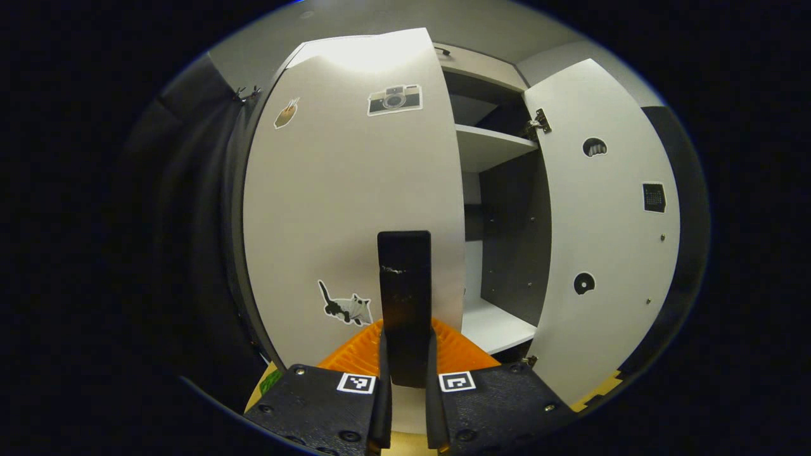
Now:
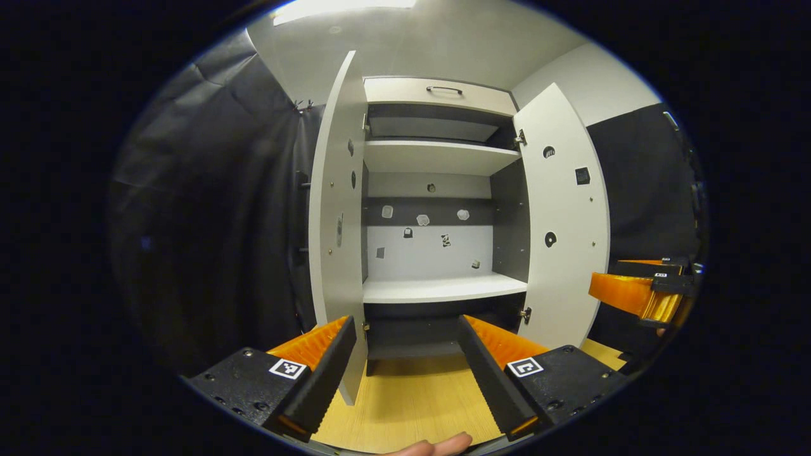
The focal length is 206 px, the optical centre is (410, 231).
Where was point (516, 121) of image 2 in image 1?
[528, 98]
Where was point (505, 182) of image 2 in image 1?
[502, 183]
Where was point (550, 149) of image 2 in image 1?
[597, 144]
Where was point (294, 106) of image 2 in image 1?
[236, 94]
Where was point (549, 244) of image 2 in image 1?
[580, 290]
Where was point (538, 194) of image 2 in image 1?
[570, 212]
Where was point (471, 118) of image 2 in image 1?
[460, 90]
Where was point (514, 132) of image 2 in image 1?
[526, 113]
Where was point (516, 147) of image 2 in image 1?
[529, 134]
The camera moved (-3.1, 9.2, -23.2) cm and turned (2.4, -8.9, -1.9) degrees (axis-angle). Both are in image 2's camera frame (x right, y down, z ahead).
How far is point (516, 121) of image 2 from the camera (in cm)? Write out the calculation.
Same point in image 1: (528, 98)
Lens distortion: too large to triangulate
Depth by eye ~ 47.9 cm
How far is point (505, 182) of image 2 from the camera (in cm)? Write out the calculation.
Same point in image 1: (502, 183)
Lens distortion: too large to triangulate
Depth by eye ~ 64.5 cm
